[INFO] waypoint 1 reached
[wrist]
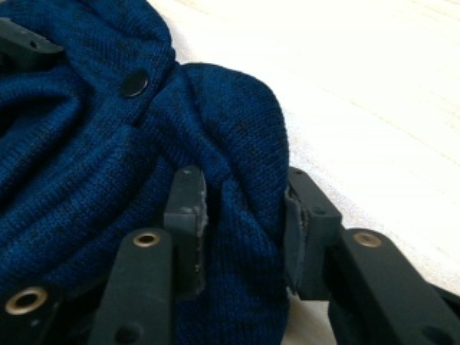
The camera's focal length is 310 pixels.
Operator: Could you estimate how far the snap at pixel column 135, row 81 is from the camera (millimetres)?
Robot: about 99 mm
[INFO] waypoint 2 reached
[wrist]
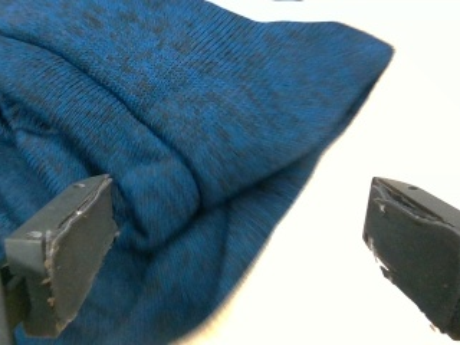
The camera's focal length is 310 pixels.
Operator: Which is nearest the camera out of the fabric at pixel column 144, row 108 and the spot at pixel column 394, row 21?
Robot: the fabric at pixel column 144, row 108
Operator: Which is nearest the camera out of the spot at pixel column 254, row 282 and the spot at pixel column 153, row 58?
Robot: the spot at pixel column 254, row 282
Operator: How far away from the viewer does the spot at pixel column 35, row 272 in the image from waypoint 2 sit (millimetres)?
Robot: about 62 mm
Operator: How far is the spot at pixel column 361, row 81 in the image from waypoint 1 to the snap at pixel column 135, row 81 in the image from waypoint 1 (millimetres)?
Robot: about 88 mm
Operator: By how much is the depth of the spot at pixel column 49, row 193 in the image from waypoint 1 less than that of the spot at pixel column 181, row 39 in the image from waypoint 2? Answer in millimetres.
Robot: 75 mm
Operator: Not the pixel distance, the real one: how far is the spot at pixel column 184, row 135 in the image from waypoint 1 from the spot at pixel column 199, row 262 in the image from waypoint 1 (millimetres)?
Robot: about 37 mm
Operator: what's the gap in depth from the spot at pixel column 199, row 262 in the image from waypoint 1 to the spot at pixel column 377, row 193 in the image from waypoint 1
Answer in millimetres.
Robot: about 41 mm
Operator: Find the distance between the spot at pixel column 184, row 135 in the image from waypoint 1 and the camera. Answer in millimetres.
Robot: about 91 mm
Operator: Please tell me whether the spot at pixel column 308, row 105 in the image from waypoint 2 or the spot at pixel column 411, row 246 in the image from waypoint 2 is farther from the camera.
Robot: the spot at pixel column 308, row 105 in the image from waypoint 2
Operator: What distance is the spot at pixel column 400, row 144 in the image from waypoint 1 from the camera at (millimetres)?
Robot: about 119 mm
